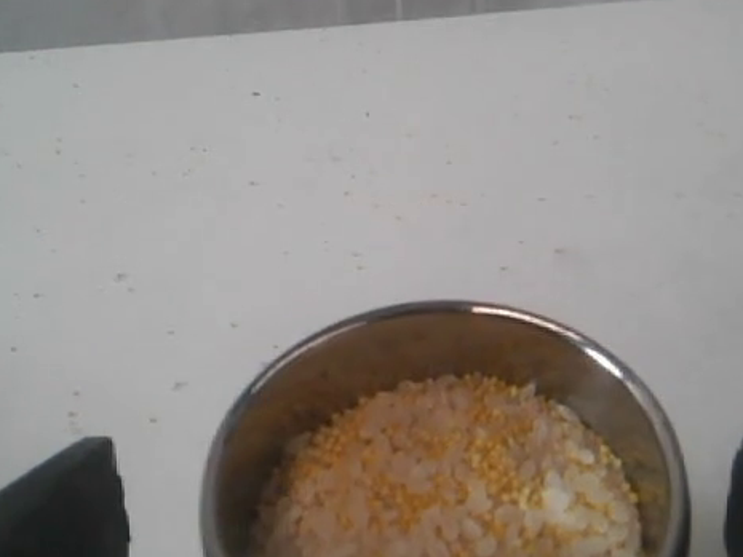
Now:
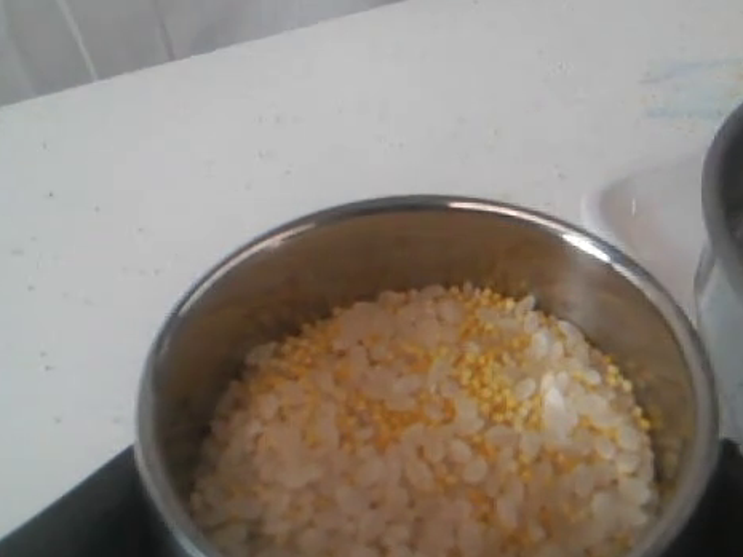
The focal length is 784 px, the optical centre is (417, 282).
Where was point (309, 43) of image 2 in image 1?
[621, 10]
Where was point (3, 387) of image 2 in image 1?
[313, 279]
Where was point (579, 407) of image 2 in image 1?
moved
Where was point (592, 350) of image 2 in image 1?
moved
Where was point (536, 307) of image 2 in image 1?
moved
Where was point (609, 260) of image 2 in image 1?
moved
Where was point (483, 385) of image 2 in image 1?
moved
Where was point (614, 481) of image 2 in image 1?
moved
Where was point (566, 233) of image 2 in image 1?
moved
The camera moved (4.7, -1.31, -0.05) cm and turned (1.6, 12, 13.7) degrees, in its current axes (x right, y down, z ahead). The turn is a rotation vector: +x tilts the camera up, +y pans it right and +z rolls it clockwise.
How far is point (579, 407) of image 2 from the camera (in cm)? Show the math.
Match in image 1: it moved, so can't triangulate
Depth ≈ 10.7 cm
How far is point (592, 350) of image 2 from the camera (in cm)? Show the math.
Match in image 1: it moved, so can't triangulate
Depth ≈ 11.5 cm
